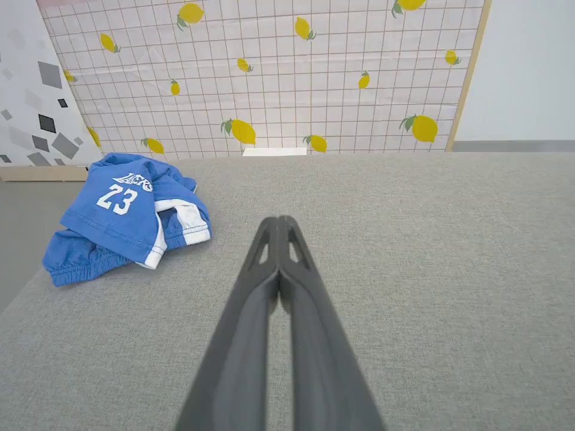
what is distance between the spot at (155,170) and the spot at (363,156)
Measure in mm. 323 mm.
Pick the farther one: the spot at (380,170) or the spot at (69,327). The spot at (380,170).
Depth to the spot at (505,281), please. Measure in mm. 269 mm.
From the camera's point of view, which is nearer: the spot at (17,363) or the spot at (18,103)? The spot at (17,363).
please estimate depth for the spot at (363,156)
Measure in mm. 486 mm.
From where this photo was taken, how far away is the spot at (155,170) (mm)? 345 mm.
